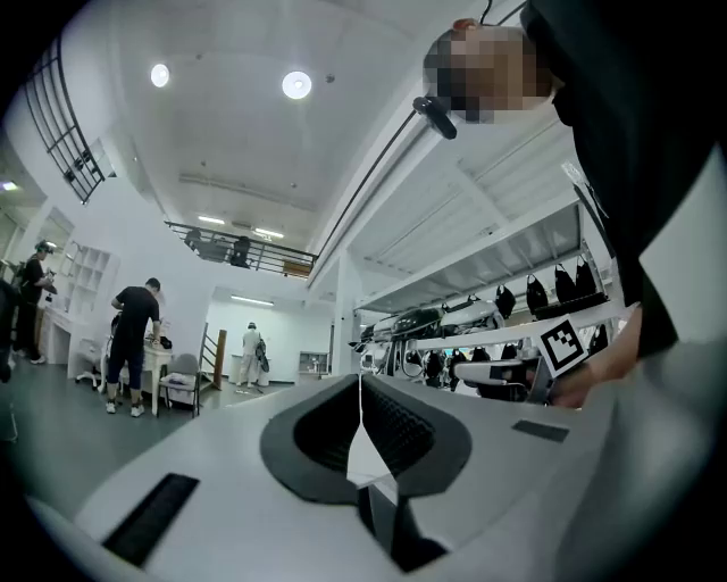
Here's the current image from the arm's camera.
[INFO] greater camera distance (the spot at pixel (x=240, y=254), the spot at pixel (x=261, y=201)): The spot at pixel (x=261, y=201)
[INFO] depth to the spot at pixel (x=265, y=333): 15.0 ft
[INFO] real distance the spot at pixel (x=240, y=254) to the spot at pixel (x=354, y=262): 12.1 ft
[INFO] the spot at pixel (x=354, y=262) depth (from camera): 7.1 ft
